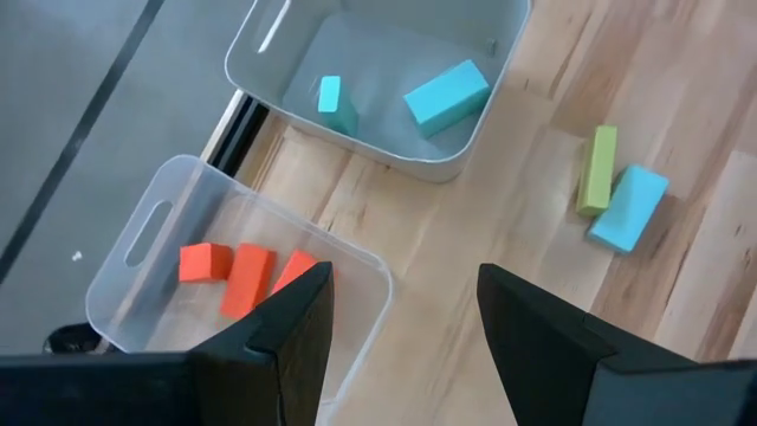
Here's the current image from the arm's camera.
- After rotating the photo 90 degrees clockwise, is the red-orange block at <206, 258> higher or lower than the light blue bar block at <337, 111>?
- higher
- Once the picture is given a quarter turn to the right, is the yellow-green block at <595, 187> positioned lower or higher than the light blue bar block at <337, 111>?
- lower
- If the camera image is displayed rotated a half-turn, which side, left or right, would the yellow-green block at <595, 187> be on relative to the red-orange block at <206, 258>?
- left
